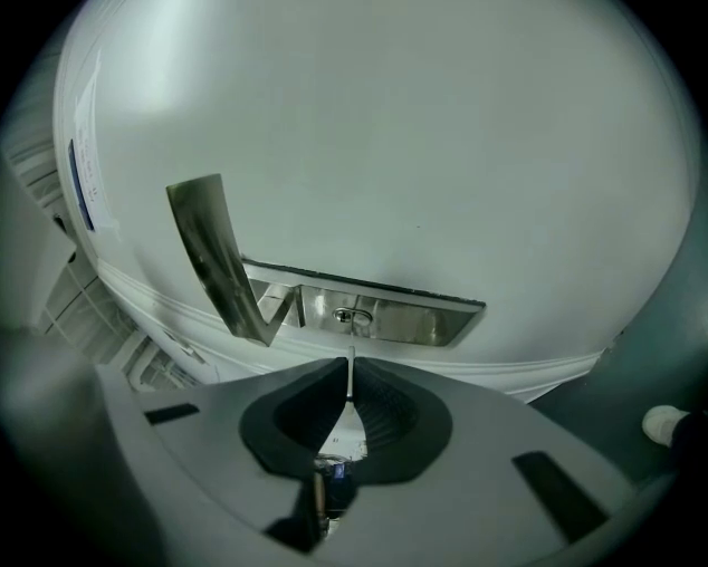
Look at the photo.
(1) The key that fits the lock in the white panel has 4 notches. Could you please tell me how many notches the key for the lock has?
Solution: The key for the lock has 4 notches.
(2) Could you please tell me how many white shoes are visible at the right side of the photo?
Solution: There is one white shoe visible at the right side.
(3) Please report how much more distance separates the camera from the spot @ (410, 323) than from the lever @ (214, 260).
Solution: approx. 8.6 cm
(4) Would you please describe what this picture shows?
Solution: A wide-angle view shows a gripper in front of a large white panel with a metal handle swung out from its recessed plate, with a floor and part of a person's shoe off to the right.
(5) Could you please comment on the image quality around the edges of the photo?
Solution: The edges are distorted by the fisheye lens, and the corners fade to black.
